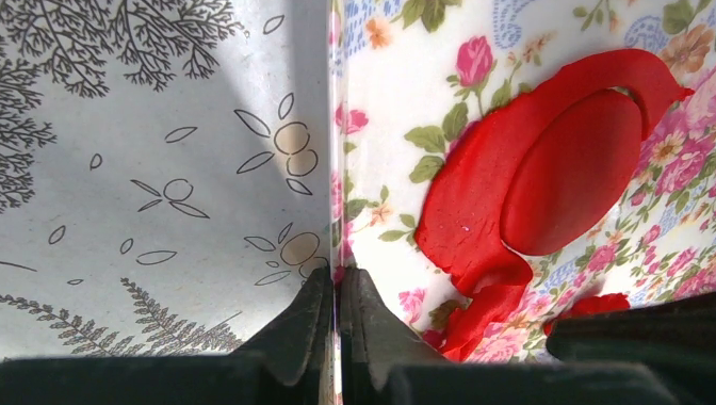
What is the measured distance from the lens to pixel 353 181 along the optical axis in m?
0.13

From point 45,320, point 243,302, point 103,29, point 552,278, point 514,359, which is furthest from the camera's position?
point 514,359

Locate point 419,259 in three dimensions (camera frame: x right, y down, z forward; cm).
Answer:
(2.1, 2.0, 15.9)

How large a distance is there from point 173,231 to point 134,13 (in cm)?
5.3

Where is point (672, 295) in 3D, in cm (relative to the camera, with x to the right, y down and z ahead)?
(18.8, 5.6, 27.3)

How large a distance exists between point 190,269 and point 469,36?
3.85 inches

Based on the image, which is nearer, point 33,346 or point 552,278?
point 33,346

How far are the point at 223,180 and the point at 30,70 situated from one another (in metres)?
0.04

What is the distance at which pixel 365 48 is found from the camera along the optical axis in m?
0.11

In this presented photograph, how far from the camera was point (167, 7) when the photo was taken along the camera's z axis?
0.09m

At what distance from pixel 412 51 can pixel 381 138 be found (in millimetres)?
24

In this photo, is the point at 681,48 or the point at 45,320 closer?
the point at 45,320

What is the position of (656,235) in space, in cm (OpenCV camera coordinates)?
(14.4, 1.6, 22.1)

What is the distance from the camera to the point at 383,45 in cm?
11.3

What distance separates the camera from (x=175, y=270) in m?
0.12

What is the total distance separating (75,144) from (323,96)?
57 millimetres

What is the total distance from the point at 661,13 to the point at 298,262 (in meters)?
0.14

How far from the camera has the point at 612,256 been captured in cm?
21.4

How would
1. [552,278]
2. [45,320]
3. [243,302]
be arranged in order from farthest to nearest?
[552,278] > [243,302] > [45,320]

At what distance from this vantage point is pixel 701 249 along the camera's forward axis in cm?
25.2

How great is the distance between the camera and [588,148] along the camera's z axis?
15.7 centimetres

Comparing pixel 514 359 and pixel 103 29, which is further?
pixel 514 359

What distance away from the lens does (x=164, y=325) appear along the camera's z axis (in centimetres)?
13.2
